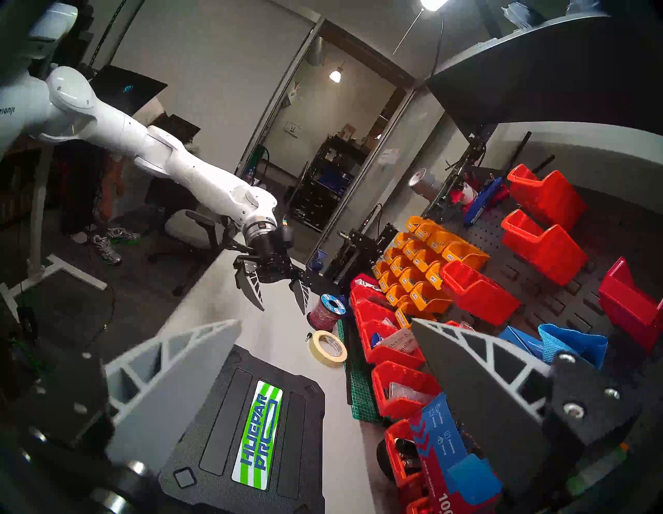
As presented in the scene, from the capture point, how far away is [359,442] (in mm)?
504

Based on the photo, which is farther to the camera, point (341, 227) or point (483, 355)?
point (341, 227)

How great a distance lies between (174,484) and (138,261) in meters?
2.023

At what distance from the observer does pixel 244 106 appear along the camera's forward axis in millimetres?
2175

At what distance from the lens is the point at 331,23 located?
1.855 m

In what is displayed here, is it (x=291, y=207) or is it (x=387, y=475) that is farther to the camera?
(x=291, y=207)

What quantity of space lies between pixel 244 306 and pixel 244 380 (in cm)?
34.3

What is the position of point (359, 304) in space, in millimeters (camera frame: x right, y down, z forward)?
(103, 155, 786)

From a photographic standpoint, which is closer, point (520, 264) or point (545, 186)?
point (545, 186)

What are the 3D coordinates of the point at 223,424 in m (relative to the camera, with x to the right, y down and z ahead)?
(-0.131, 0.215, 0.292)

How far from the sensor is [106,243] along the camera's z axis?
5.402 ft

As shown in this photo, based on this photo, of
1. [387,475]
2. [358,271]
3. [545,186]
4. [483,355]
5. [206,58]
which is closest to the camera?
[483,355]

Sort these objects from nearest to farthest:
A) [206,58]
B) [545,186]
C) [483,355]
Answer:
[483,355] < [545,186] < [206,58]

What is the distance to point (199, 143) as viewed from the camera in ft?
7.422

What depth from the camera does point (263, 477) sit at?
0.258 meters

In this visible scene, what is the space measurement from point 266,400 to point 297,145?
5.314m

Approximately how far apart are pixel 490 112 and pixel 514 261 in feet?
1.826

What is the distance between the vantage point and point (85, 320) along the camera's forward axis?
1.143m

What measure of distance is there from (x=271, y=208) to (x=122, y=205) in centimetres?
224.3

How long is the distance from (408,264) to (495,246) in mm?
315

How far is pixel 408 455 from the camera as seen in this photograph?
0.389 meters

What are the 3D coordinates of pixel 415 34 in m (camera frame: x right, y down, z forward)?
(0.763, -1.900, 1.853)

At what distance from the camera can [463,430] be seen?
0.301 m
